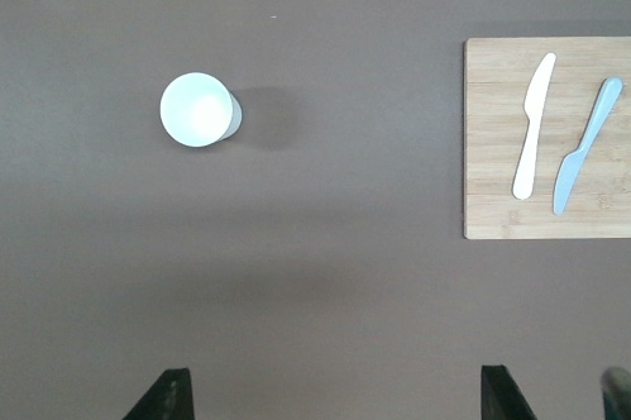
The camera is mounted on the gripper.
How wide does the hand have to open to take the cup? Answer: Close to 3.2 inches.
